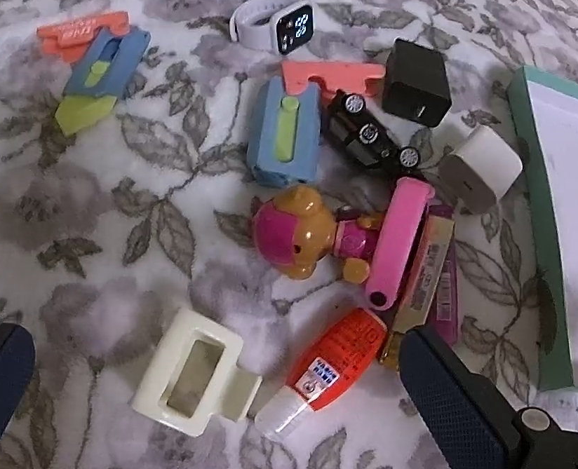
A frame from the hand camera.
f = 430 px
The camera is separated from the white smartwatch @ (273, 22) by 26cm.
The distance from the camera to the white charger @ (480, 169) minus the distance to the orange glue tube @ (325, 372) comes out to 5cm.
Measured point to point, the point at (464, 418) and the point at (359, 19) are 30cm apart.
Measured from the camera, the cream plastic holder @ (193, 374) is 19cm away.
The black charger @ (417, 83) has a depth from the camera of 25cm.
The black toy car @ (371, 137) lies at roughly 23cm from the camera.
